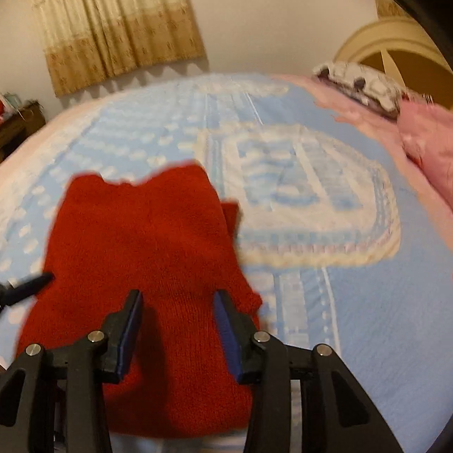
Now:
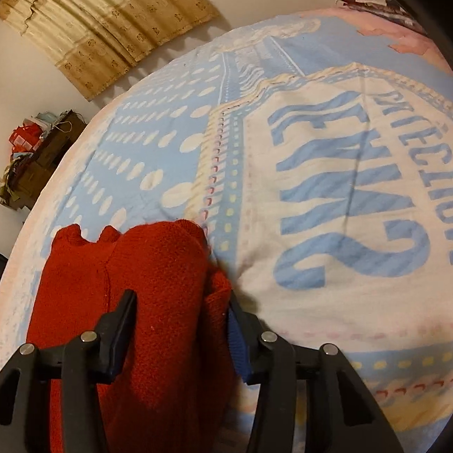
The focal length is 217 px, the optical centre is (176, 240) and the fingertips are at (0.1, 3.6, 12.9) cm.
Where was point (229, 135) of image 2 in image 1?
[213, 147]
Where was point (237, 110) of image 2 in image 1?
[218, 136]
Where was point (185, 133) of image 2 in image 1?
[180, 140]
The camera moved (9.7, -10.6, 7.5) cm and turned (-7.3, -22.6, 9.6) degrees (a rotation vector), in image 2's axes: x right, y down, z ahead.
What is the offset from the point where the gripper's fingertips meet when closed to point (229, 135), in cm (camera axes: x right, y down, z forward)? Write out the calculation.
Same point in image 1: (213, 147)
Lens distortion: significant, but it mostly cancels in the depth
Without the rotation = (213, 147) rotated by (7.3, 22.6, -9.6) degrees = (296, 80)
Parallax in x = 296 - 229 = 67 px
Pixels from centre = 296 - 176 = 120 px
Depth = (focal length * move right - pixels from centre * move ahead) / parallax = (217 * 9.7 - 120 * 7.5) / 67 = (2104.9 - 900) / 67 = 1204.9 / 67 = 18.0 cm
Right of the camera ≈ 4.9 cm
Down from the camera ≈ -9.7 cm
From the fingertips = (right, down, depth) - fingertips = (4.9, -9.7, 18.0) - (0.1, 3.6, 12.9) = (4.8, -13.3, 5.1) cm
Would closing now pinch that exact spot? no
